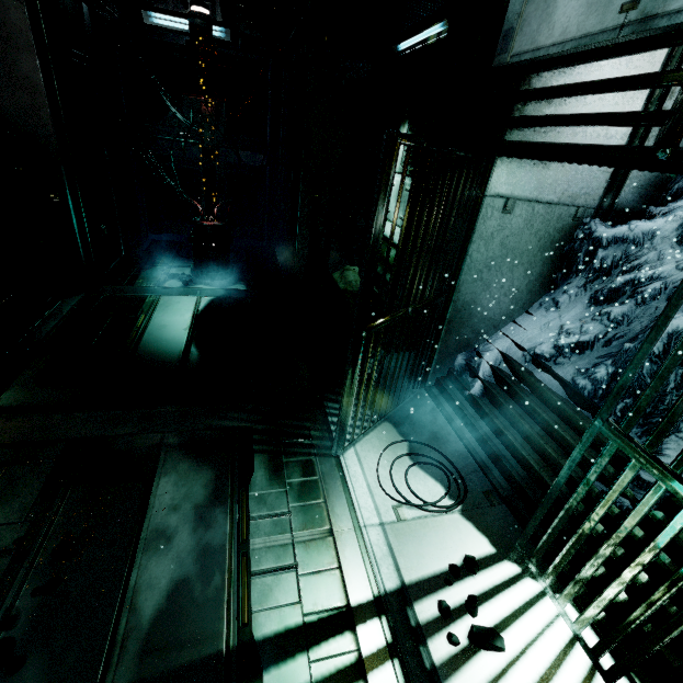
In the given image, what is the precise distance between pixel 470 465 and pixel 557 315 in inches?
84.3

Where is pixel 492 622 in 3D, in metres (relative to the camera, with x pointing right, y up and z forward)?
(1.11, -2.05, 2.58)

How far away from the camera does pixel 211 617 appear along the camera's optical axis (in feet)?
7.79

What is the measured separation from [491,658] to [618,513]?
1590 mm

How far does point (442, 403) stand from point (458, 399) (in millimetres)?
230

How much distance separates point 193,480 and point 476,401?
328 centimetres

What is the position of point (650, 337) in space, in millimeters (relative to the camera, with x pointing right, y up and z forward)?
(1795, 27, 2040)

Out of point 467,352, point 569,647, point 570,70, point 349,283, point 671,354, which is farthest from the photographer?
point 349,283

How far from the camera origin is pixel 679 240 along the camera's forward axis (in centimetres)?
345

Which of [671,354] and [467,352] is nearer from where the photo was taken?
[671,354]

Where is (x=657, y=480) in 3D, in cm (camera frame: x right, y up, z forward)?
(181, -80, 202)

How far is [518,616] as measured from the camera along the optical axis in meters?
2.64

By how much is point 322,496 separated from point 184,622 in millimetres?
1358

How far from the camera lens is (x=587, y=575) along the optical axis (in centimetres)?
244

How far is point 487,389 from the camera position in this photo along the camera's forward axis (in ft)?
14.4

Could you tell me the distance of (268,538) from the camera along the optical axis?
2892 millimetres

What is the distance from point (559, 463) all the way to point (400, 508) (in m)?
1.60

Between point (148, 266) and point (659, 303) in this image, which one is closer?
point (659, 303)

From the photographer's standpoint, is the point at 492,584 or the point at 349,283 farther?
the point at 349,283

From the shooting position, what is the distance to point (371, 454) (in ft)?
12.5

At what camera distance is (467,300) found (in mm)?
4428

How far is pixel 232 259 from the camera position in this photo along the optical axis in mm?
9259

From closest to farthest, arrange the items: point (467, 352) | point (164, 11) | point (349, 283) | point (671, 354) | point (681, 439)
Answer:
1. point (671, 354)
2. point (681, 439)
3. point (467, 352)
4. point (349, 283)
5. point (164, 11)
